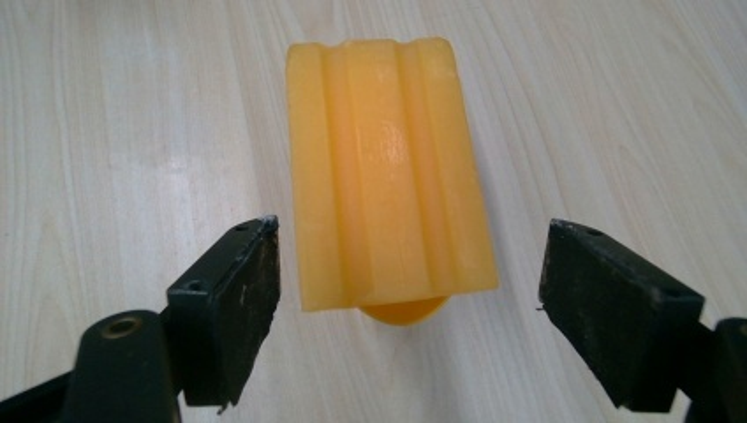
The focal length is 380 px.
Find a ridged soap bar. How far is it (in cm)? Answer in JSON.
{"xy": [395, 251], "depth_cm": 13.8}
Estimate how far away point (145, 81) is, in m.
0.244
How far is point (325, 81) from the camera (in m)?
0.155
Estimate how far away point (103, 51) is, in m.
0.247
